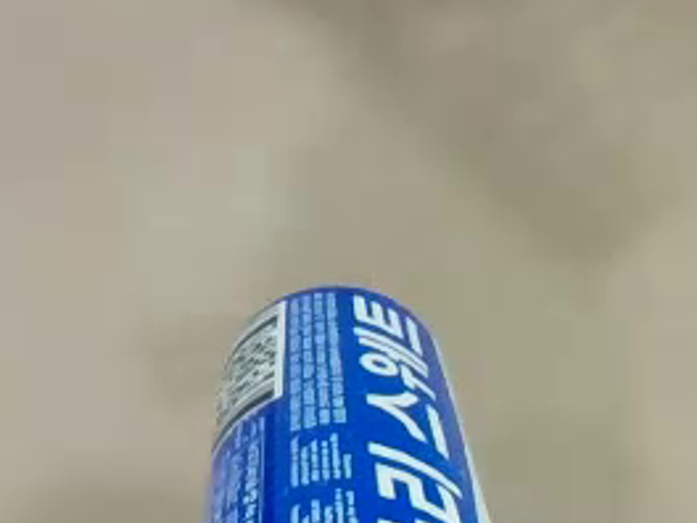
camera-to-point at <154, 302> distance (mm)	303
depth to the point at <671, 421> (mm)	314
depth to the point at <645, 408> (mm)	313
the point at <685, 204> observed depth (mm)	305
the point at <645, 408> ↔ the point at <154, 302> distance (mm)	169
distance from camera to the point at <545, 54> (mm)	298
